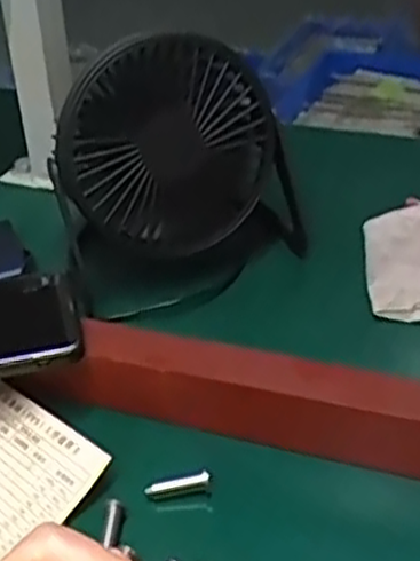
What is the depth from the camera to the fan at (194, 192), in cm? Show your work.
Opposite edges: (133, 36), (200, 295)
Actual size parallel to the image plane: about 16.3 cm
Size in pixels = sqrt((200 - 133)^2 + (295 - 36)^2) = 268 px
Focal length: about 850 px
Distance from the camera = focal length * actual size / size in pixels = 850 * 16.3 / 268 = 51.7 cm
